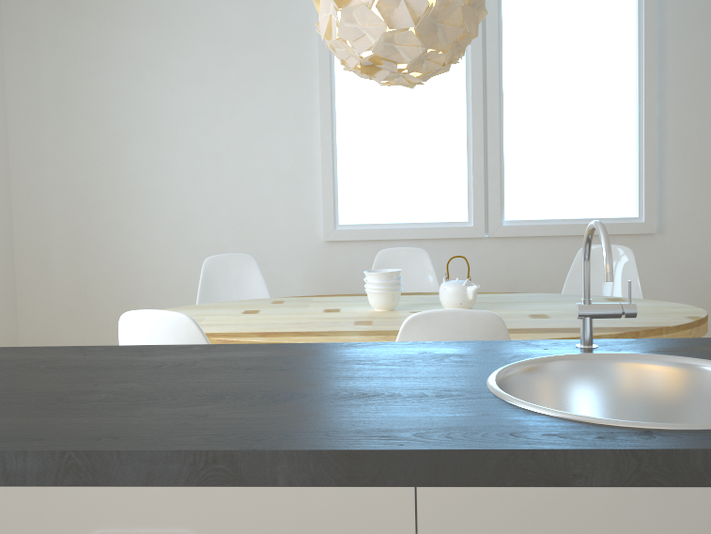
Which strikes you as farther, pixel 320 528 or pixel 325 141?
pixel 325 141

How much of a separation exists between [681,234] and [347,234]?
1891mm

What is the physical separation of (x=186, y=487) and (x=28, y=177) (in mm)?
4421

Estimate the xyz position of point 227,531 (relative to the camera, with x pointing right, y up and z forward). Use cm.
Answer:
(-14, -29, 91)

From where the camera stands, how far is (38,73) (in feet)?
15.8

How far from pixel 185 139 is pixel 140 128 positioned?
0.28 meters

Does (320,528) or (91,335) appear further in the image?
(91,335)

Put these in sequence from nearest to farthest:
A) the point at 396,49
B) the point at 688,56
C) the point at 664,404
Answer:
1. the point at 664,404
2. the point at 396,49
3. the point at 688,56

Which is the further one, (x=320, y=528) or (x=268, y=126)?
(x=268, y=126)

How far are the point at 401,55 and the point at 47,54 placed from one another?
9.21 feet

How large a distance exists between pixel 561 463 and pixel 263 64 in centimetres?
419

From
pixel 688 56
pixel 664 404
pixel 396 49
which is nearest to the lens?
pixel 664 404

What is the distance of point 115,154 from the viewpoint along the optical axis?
15.9ft

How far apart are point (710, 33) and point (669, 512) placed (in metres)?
4.43

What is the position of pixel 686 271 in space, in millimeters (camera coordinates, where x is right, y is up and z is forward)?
(1877, -21, 4848)

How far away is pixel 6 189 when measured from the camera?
15.8 feet

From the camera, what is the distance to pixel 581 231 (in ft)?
15.7

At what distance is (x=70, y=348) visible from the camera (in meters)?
1.49

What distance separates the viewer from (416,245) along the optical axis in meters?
4.87

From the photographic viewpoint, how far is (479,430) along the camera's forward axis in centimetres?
96

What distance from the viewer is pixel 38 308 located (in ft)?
16.3

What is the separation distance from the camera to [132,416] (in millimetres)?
1038

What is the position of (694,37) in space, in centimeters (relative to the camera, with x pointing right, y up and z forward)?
(189, 128, 471)
